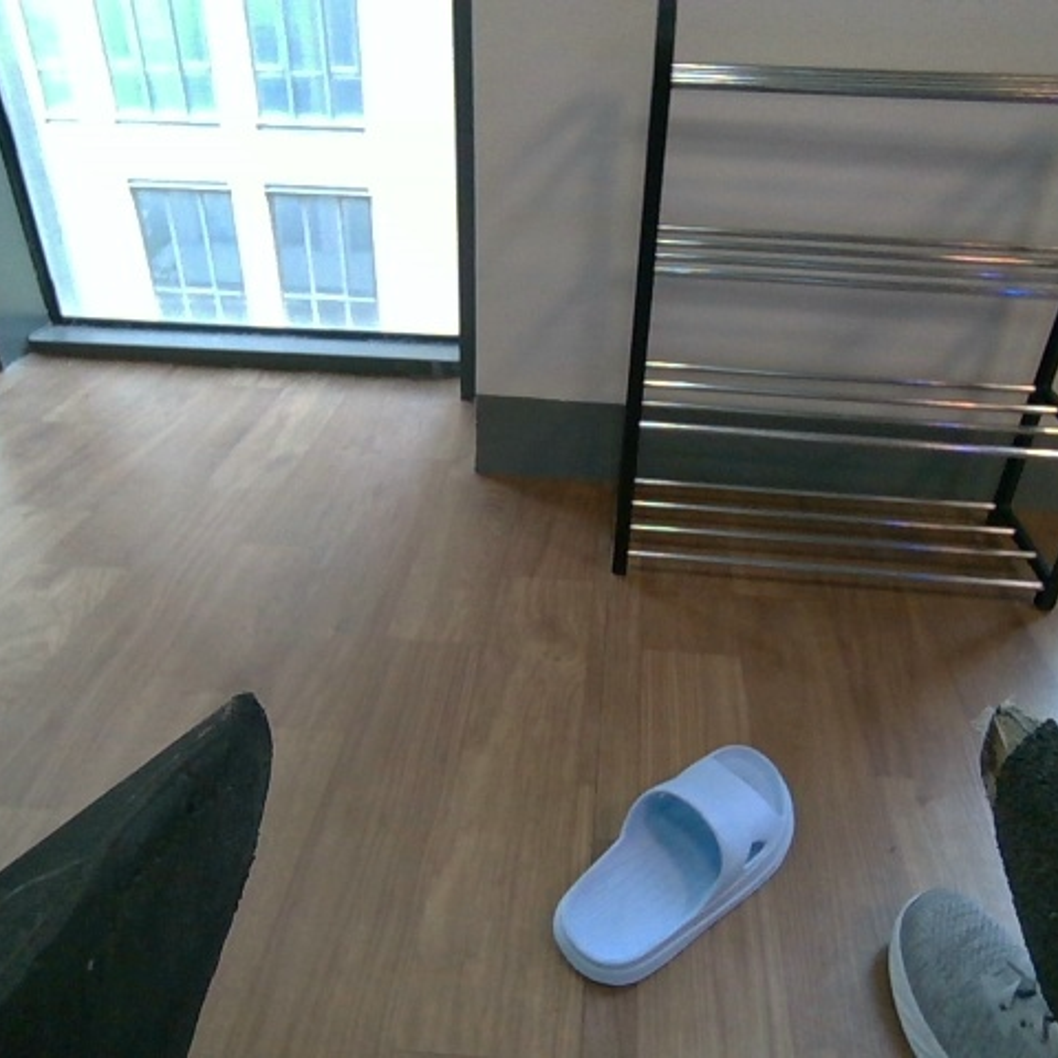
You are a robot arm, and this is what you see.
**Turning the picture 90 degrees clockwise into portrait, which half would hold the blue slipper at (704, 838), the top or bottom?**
Bottom.

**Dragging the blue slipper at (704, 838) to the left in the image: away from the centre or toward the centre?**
Toward the centre.

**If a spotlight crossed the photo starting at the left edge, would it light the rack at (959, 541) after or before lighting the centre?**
After.

